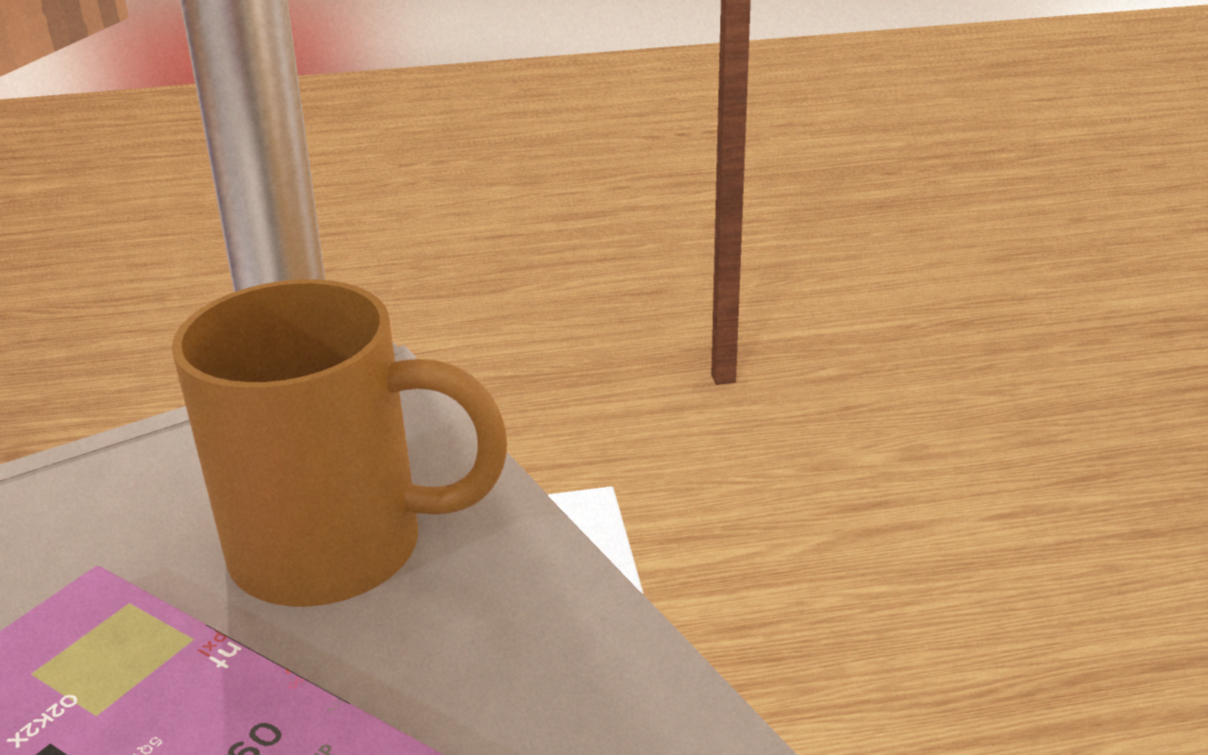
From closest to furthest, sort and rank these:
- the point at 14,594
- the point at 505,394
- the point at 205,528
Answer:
the point at 14,594 → the point at 205,528 → the point at 505,394

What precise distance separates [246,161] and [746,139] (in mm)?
3904

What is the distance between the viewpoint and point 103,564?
43.9 cm

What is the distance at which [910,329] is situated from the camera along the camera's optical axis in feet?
10.670

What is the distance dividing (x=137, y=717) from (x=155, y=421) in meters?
0.181

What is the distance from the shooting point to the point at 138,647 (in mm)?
386

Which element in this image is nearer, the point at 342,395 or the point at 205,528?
the point at 342,395

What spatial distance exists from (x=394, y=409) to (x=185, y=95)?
4951mm

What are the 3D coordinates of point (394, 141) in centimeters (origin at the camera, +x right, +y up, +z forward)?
(-76.3, 86.3, 447.5)

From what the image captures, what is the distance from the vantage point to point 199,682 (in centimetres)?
37.3

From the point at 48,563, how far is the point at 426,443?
0.476 ft

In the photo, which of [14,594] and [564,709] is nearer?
[564,709]

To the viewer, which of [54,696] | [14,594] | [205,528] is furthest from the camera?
[205,528]

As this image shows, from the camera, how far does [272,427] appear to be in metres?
0.378

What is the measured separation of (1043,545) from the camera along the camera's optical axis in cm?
251.3

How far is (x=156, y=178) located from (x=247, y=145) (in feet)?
12.792

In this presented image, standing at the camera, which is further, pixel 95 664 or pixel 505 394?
pixel 505 394

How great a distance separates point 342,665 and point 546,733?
2.89 inches

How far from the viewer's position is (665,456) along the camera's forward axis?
9.207ft

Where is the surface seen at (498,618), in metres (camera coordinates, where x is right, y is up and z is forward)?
(-0.035, -0.081, 0.411)

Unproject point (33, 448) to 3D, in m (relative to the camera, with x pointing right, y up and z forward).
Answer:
(-1.348, -0.168, 2.896)

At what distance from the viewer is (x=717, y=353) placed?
2997 millimetres

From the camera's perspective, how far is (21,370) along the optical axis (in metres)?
3.195
